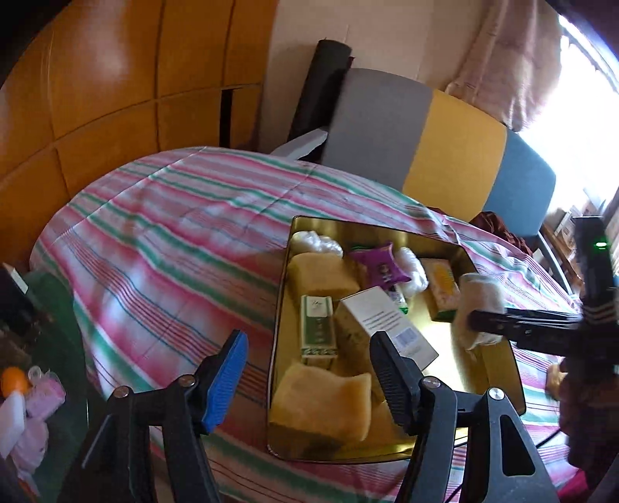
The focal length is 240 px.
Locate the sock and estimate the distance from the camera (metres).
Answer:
[480,302], 0.184 metres

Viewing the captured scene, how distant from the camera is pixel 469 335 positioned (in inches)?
7.25

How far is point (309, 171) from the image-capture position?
0.504 m

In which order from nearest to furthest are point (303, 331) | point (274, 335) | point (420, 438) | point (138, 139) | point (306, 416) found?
point (420, 438)
point (306, 416)
point (274, 335)
point (303, 331)
point (138, 139)

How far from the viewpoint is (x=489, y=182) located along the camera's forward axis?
29.27 inches

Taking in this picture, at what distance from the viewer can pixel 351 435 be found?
13.3 centimetres

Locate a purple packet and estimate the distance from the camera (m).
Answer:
(381, 267), 0.268 m

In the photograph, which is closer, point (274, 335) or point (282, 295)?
point (274, 335)

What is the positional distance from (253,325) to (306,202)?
26.5cm

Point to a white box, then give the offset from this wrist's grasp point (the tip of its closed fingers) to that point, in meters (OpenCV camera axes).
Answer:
[391, 325], offset (0.076, 0.015, 0.071)

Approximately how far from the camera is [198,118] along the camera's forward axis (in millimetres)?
763

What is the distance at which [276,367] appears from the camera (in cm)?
18.0

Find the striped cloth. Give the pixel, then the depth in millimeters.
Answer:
(174, 240), 313 millimeters

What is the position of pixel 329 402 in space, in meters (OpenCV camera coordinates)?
(0.015, 0.096, 0.155)

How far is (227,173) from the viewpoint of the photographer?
1.571 feet

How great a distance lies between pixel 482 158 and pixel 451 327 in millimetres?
881

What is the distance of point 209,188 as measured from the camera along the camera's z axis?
0.426 m

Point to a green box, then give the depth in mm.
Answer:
(317, 325), 218 mm

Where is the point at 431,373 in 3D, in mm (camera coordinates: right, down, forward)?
(143, 118, 230)

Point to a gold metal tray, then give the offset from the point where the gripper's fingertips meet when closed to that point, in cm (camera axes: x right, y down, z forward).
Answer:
(499, 372), offset (24.2, 9.3, 7.6)

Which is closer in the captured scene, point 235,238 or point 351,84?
point 235,238

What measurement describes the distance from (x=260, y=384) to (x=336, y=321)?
9.4 centimetres

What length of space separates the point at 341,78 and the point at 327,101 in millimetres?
138
